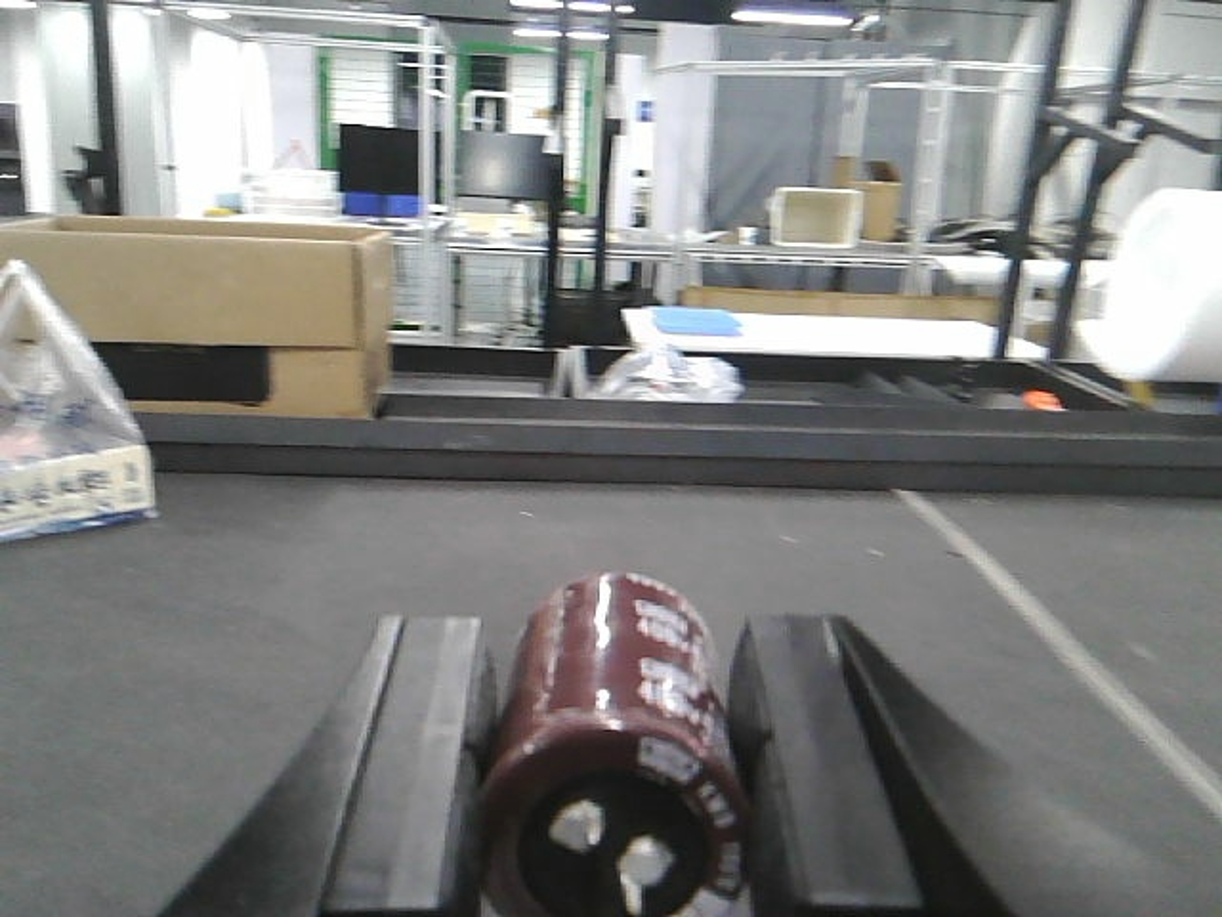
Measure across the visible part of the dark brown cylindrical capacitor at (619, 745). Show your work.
Actual span ~ 2.5 cm
Edges: (493, 745), (728, 745)
Apparent span = 728 - 493 = 235 px
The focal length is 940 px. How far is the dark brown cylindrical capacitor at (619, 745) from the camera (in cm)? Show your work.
Depth = focal length * actual span / apparent span = 940 * 2.5 / 235 = 10.0 cm
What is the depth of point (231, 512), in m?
1.016
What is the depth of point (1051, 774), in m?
0.652
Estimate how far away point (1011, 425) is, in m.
1.352
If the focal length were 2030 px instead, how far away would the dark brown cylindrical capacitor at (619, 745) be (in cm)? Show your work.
Depth = focal length * actual span / apparent span = 2030 * 2.5 / 235 = 21.6 cm
